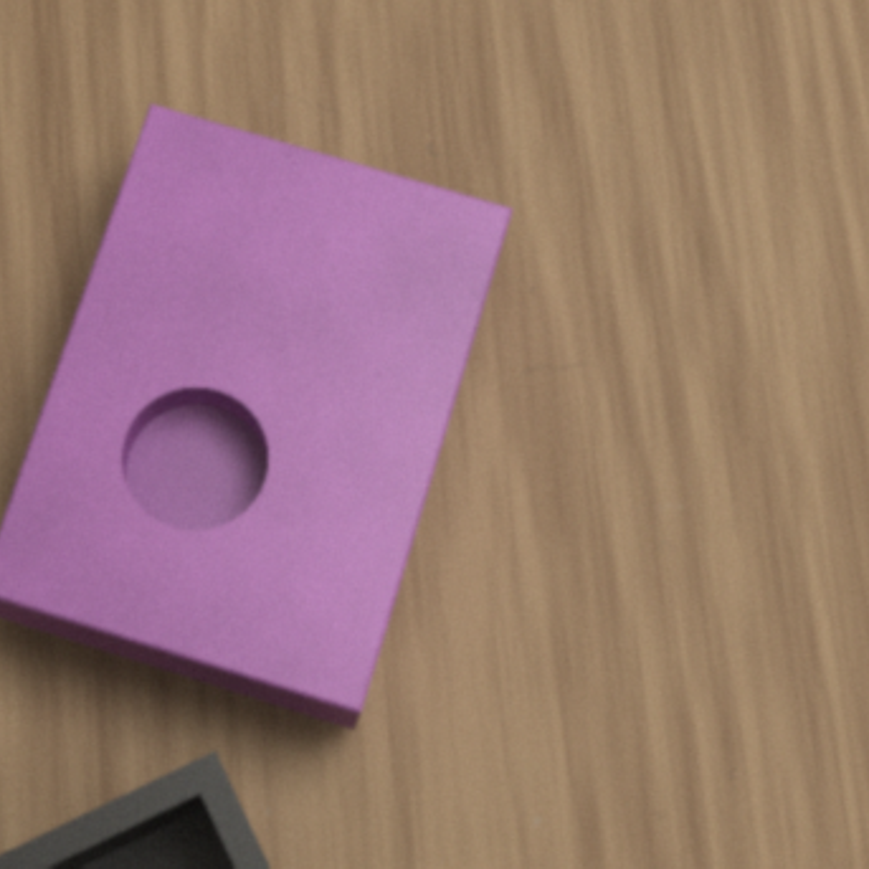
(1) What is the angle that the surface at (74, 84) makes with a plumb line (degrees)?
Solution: 90°.
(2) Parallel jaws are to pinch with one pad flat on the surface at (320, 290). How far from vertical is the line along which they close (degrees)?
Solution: 0°.
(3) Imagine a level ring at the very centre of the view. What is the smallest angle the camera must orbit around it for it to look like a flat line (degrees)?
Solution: 75°.
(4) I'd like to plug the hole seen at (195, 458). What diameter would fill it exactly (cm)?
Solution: 2.6 centimeters.
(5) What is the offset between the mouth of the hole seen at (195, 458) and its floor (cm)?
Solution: 1.2 centimeters.
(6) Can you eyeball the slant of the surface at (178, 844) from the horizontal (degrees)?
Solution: 0°.
